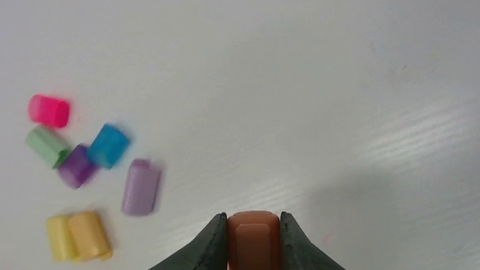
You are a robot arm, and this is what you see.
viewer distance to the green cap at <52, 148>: 28 centimeters
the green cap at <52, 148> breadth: 2 centimeters
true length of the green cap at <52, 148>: 4 centimeters
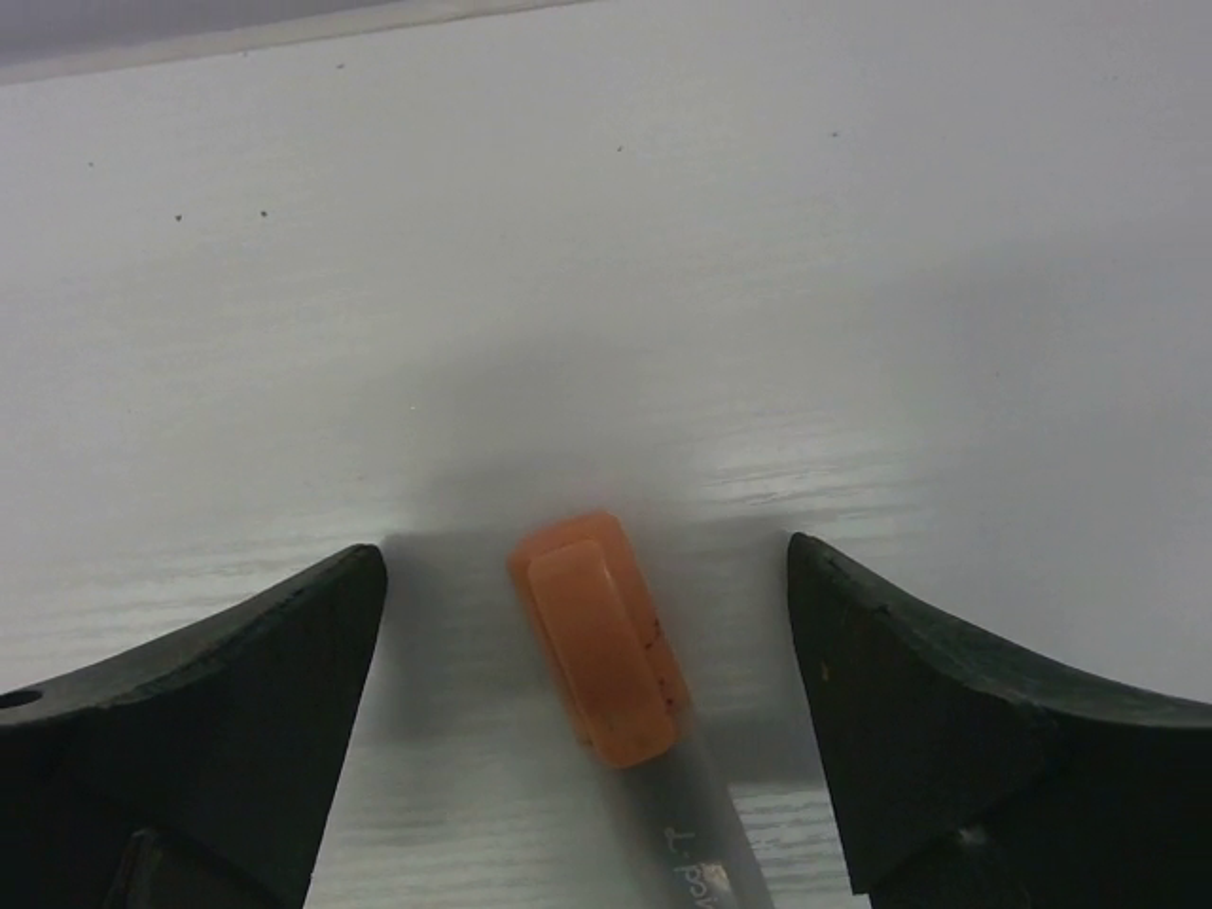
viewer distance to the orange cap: 14 centimeters
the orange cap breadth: 2 centimeters
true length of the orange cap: 5 centimeters
